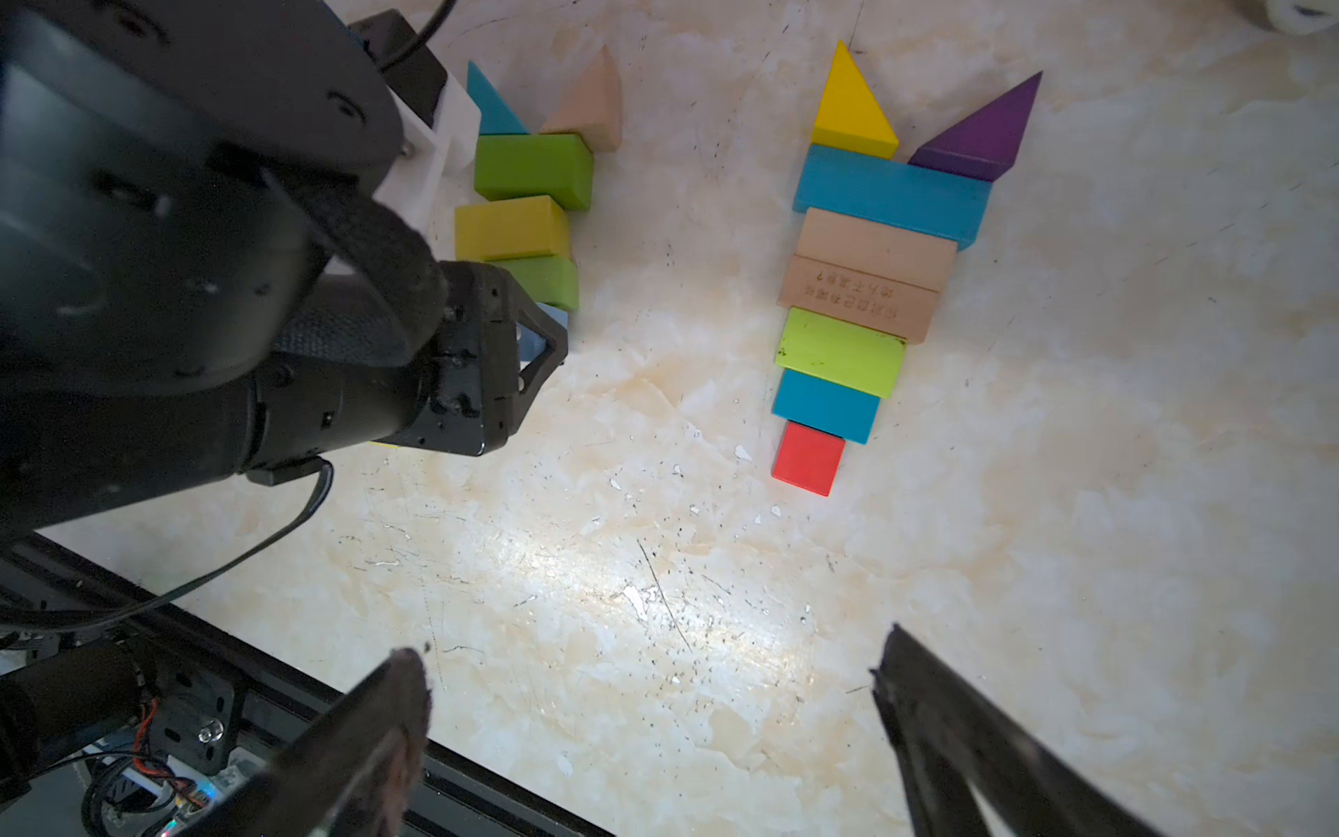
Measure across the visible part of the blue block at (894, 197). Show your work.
Actual span: about 9.0 cm
Edges: (801, 176), (982, 217)
Apparent span = sqrt((982 - 801)^2 + (217 - 176)^2) = 186 px
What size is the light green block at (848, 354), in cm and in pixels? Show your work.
Actual span: about 6.1 cm
Edges: (782, 334), (899, 370)
Apparent span = sqrt((899 - 782)^2 + (370 - 334)^2) = 122 px
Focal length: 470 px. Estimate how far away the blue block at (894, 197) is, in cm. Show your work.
Distance = focal length * actual span / apparent span = 470 * 9.0 / 186 = 22.7 cm
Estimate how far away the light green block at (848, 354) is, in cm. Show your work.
Distance = focal length * actual span / apparent span = 470 * 6.1 / 122 = 23.5 cm
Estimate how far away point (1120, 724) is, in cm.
23.4
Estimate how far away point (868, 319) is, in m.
0.242
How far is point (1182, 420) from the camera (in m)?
0.228
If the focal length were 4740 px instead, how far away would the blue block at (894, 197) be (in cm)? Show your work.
Distance = focal length * actual span / apparent span = 4740 * 9.0 / 186 = 229.4 cm
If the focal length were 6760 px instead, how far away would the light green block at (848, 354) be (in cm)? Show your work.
Distance = focal length * actual span / apparent span = 6760 * 6.1 / 122 = 338.0 cm
